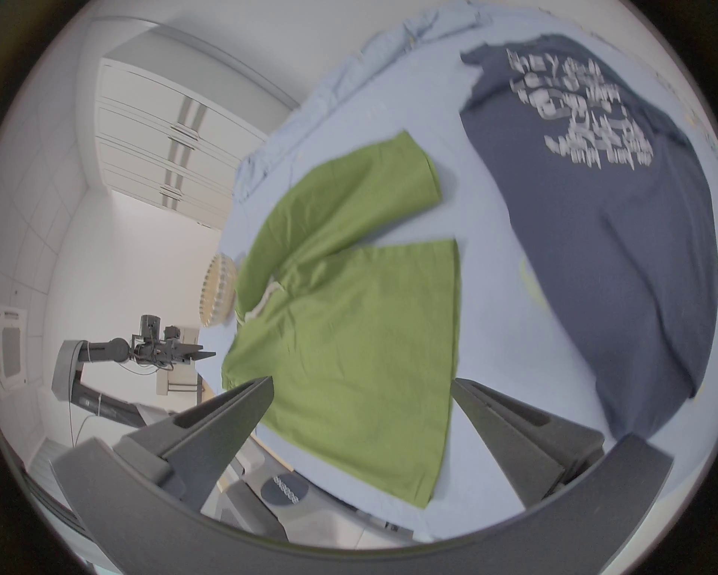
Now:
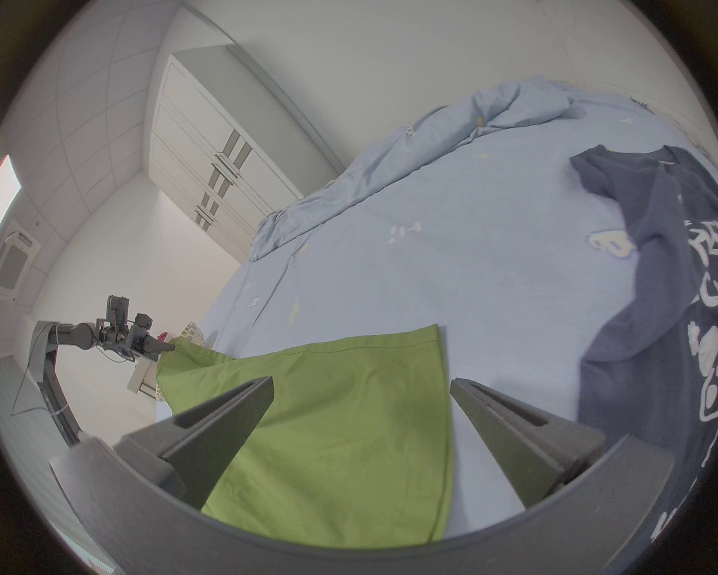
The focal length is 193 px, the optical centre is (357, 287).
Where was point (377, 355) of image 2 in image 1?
[382, 144]
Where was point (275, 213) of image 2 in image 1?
[247, 158]
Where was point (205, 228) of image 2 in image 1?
[174, 207]
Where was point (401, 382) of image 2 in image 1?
[396, 145]
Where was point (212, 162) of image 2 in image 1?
[168, 135]
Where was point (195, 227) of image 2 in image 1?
[163, 211]
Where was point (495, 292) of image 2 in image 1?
[425, 110]
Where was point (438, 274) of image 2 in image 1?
[399, 115]
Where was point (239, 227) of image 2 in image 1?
[209, 190]
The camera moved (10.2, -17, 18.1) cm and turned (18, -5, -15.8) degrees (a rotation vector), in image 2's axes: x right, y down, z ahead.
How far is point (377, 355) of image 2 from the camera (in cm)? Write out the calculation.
Match in image 1: (382, 144)
Lens distortion: too large to triangulate
Depth ≈ 14.3 cm
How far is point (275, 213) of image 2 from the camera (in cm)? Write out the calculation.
Match in image 1: (247, 158)
Lens distortion: too large to triangulate
Depth ≈ 104.4 cm
